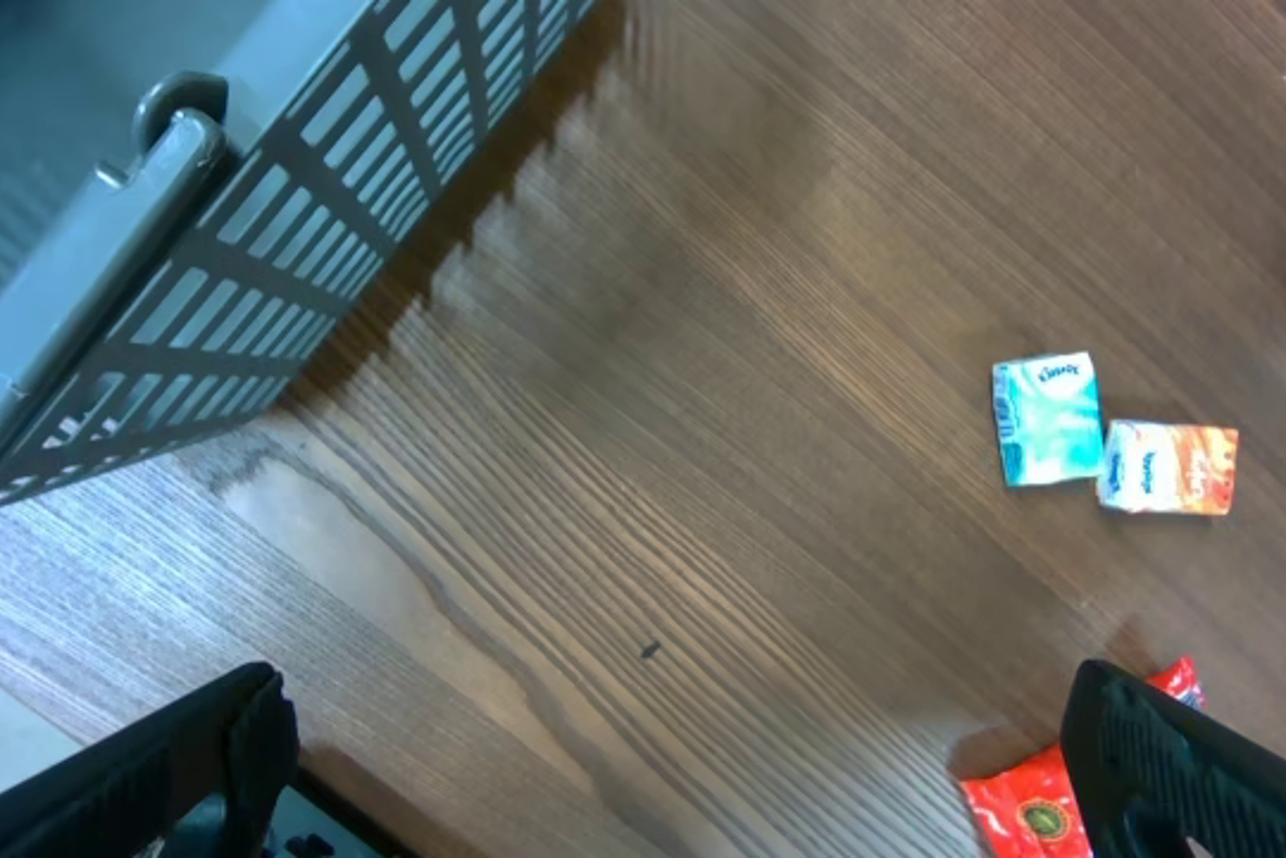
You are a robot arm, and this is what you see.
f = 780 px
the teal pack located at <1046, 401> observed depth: 17.2 inches
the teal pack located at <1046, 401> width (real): 2.2 inches
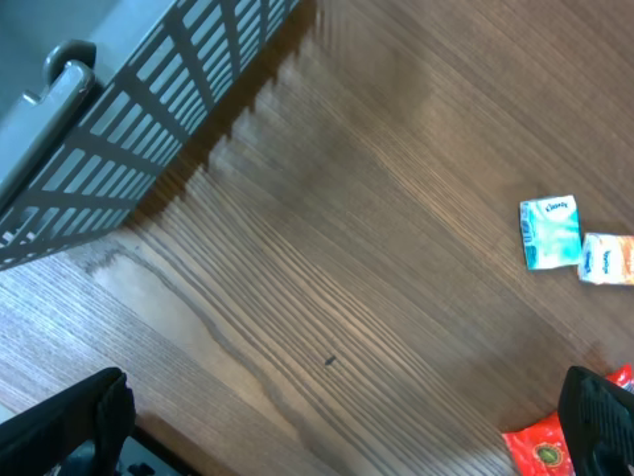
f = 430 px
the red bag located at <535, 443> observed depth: 18.0 inches
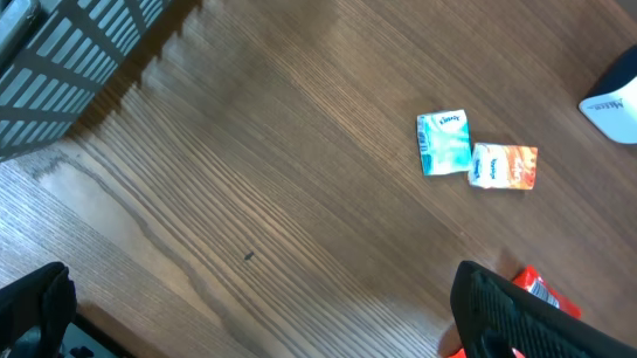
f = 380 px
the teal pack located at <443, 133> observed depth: 17.2 inches
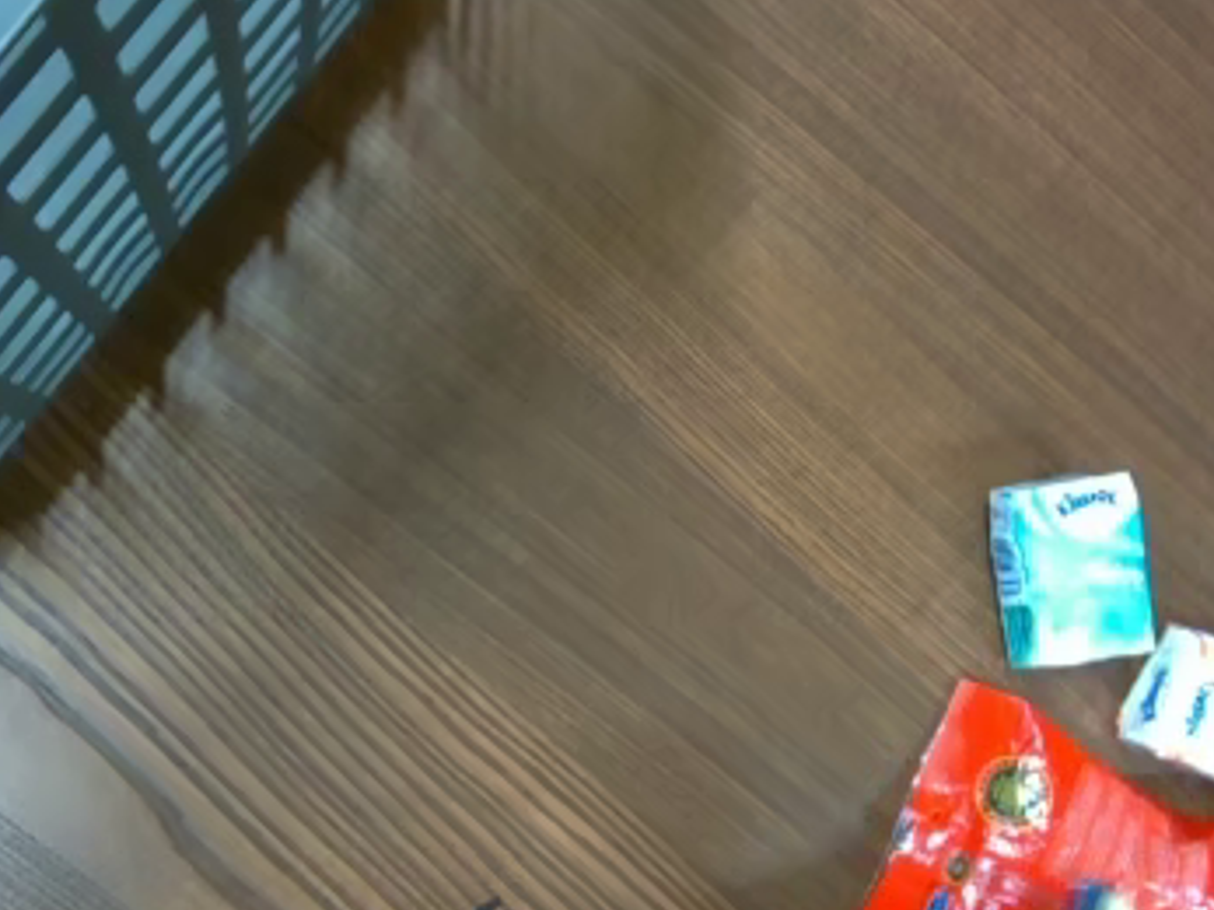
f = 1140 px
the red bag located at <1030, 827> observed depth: 18.3 inches
